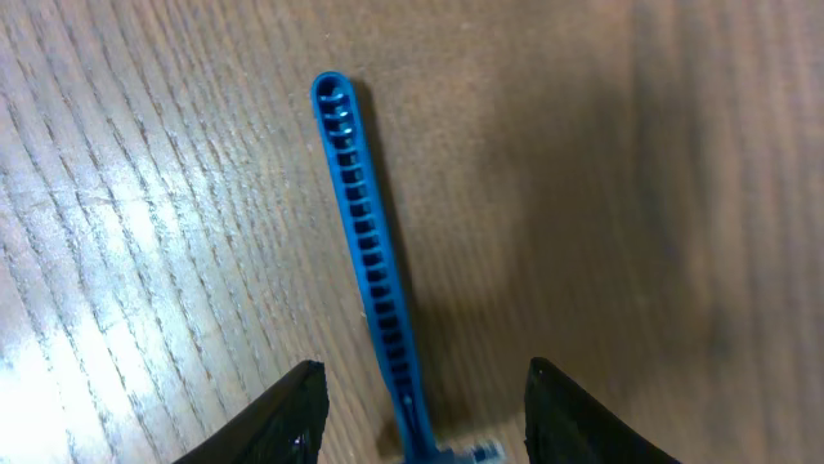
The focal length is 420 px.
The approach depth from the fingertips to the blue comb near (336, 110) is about 0.04 meters.
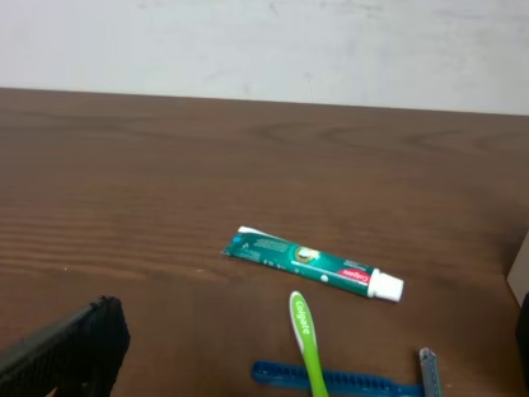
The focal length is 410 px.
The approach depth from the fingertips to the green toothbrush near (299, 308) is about 0.14 meters.
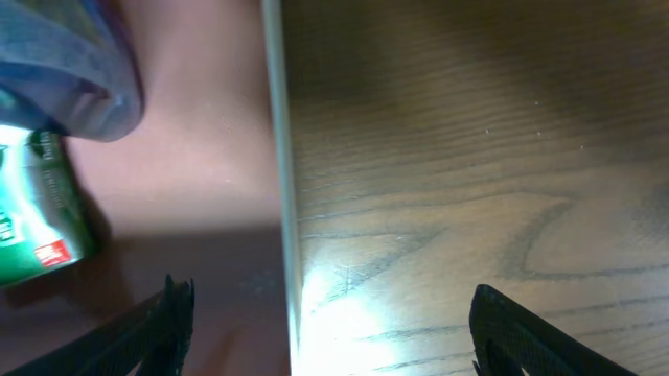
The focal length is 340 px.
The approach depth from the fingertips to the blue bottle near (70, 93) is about 0.06 meters.
